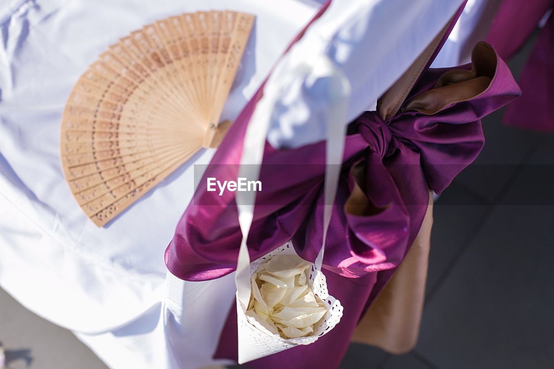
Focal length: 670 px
### Is the wooden folding fan located more distant from the camera compared to the cream flower petal seen at (299, 316)?
(A) Yes
(B) No
(A)

### So how far away from us is the fabric bow seen at (365, 178) in this picture?
(A) 60.8 cm
(B) 37.2 cm
(A)

### Could you estimate how far point (29, 8) is from the camera?
(A) 63.2 cm
(B) 97.9 cm
(B)

### Point (30, 160) — depth?
(A) 87.2 cm
(B) 61.4 cm
(C) 123.9 cm
(A)

### In the actual world, the cream flower petal seen at (299, 316) is how far from point (29, 8)?
(A) 63.7 cm
(B) 138.7 cm
(C) 94.0 cm
(A)

